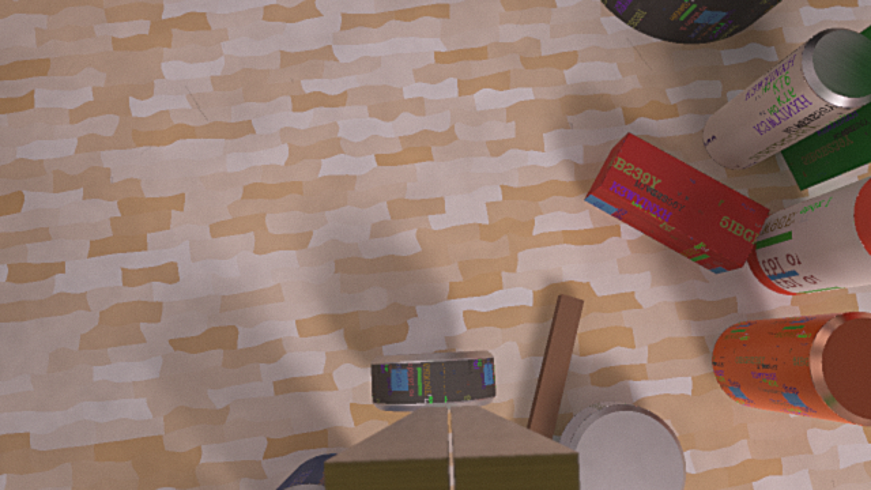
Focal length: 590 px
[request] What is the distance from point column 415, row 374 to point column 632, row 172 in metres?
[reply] 0.222
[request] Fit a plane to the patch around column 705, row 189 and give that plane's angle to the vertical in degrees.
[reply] 90
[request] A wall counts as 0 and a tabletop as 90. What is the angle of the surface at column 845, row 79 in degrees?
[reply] 90
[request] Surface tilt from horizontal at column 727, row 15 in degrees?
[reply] 85
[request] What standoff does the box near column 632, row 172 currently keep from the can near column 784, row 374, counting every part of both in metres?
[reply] 0.041
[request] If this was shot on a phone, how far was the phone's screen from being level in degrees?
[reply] 10
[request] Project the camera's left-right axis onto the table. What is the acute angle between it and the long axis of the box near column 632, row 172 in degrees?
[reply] 30
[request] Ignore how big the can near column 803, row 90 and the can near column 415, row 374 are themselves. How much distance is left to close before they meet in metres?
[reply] 0.247
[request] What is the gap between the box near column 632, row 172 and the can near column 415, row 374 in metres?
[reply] 0.147
